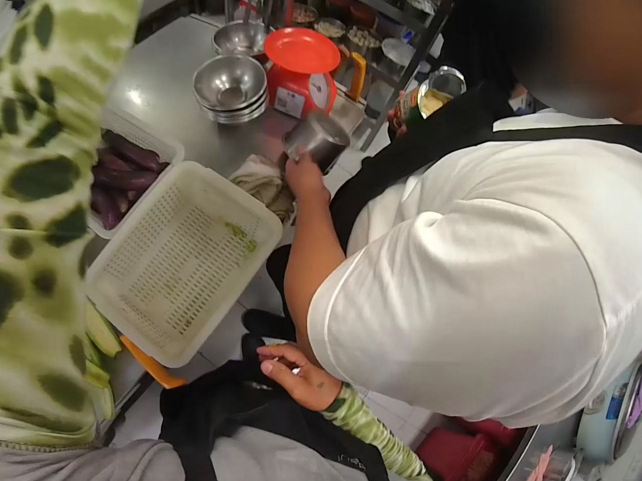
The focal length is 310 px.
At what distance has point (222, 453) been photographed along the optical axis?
0.694ft

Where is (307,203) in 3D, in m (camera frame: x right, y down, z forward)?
(-0.022, -0.059, 0.487)

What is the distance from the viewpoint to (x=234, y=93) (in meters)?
0.611

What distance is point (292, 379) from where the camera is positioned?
370mm

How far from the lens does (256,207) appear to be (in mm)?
526

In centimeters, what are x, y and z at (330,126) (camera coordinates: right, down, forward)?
(2.5, -22.7, 58.4)

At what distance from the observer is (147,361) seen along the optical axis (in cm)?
43.1

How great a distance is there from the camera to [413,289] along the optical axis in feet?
0.590

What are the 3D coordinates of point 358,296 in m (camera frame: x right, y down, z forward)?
(0.029, 0.042, 0.228)

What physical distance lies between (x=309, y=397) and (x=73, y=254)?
337mm

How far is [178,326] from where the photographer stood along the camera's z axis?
19.99 inches

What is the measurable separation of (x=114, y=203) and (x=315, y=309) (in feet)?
1.452

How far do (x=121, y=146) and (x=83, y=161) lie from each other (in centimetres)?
52.7

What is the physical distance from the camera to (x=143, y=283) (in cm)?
51.1

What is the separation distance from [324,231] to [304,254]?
1.92 inches

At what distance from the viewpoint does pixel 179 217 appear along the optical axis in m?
0.566
